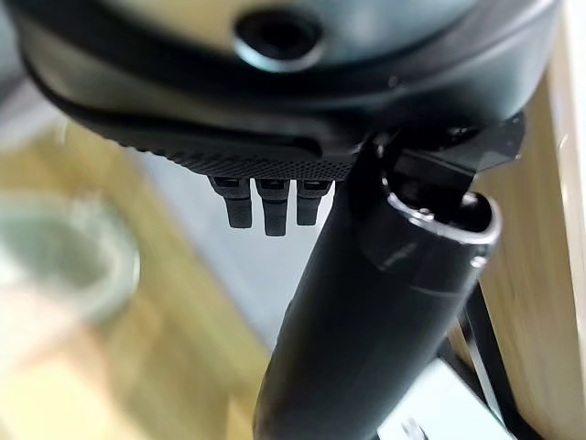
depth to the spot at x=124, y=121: 5.2 cm
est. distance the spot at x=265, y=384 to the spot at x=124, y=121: 8.2 cm
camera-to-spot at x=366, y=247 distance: 5.6 cm
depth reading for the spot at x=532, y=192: 17.7 cm
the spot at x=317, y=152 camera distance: 6.2 cm
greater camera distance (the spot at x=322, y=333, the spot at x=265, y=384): the spot at x=265, y=384
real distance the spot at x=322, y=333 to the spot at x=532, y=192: 18.5 cm
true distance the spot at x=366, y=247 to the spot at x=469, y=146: 2.8 cm
